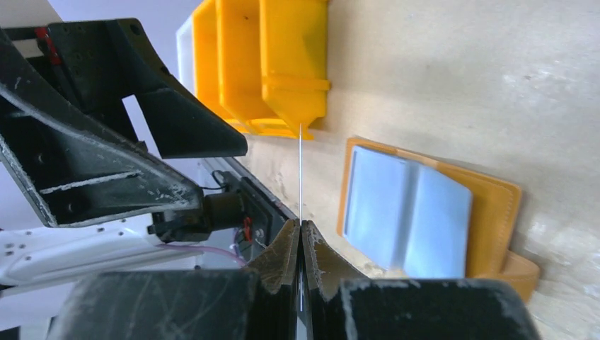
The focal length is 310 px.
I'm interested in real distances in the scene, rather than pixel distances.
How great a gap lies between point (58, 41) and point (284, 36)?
173 millimetres

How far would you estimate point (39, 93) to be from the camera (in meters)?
0.14

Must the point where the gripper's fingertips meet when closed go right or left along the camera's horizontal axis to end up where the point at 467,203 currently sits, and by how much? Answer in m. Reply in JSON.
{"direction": "right", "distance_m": 0.100}

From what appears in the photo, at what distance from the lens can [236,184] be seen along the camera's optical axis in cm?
55.0

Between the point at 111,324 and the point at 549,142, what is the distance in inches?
8.22

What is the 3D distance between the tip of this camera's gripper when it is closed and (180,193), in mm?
65

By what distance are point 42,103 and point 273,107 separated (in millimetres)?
177

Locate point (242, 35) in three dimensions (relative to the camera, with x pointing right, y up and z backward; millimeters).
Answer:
(-77, 168, -369)

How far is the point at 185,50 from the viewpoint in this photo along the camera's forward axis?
21.34 inches

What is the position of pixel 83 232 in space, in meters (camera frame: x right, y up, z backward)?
(-0.303, -0.079, -0.413)

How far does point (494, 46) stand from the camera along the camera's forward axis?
0.19 m

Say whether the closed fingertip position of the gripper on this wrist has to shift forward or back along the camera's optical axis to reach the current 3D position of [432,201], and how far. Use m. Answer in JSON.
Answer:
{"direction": "forward", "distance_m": 0.067}

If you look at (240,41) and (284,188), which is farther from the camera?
(284,188)

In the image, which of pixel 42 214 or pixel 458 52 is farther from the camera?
pixel 458 52

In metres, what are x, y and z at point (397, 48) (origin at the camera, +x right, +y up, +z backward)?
(0.074, 0.101, -0.246)

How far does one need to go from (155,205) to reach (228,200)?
35.3cm

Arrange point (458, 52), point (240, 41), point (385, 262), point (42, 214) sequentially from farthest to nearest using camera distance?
1. point (240, 41)
2. point (385, 262)
3. point (458, 52)
4. point (42, 214)

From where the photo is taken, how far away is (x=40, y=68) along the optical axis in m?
0.17

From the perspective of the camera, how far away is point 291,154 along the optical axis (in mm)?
404

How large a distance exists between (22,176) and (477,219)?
0.25 meters

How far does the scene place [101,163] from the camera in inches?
6.16

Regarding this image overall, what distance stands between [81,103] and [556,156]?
277mm

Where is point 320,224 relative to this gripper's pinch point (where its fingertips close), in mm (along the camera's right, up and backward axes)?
(19, -33, -215)

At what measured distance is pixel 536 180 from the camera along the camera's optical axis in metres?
0.17

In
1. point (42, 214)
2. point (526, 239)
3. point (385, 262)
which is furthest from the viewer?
point (385, 262)

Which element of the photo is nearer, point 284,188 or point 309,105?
point 309,105

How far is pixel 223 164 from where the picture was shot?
0.62 m
